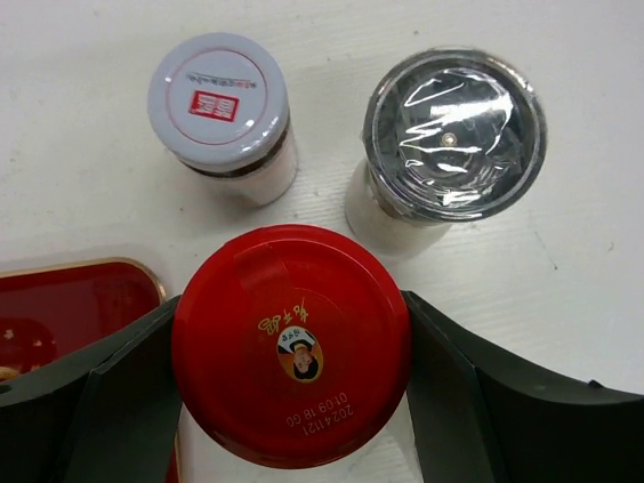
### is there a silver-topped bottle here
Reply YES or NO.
YES

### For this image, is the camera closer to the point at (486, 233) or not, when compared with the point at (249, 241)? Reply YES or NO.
NO

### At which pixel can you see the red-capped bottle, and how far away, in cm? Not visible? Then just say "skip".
(291, 346), 11.9 centimetres

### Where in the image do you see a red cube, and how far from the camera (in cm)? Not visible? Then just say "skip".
skip

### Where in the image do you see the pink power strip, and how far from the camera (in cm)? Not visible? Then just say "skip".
skip

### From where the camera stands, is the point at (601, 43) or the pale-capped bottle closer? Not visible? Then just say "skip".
Should be the pale-capped bottle.

